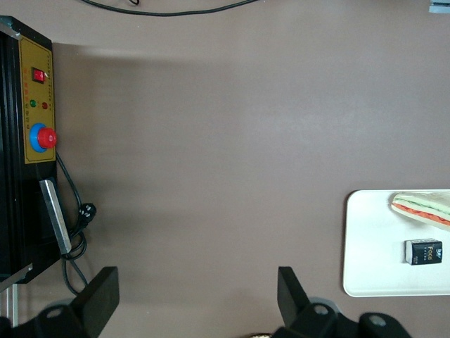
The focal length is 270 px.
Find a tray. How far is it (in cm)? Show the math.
Position in the image: (377, 271)
Opposite edges: (395, 190), (396, 295)
Size in pixels = √((396 - 395)² + (295 - 190)²) = 105 px
Real size ≈ 25.5 cm
Depth = focal length × real size / size in pixels = 270 × 25.5 / 105 = 65.6 cm
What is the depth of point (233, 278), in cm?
62.6
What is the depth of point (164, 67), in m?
0.567
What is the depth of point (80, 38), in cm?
55.0
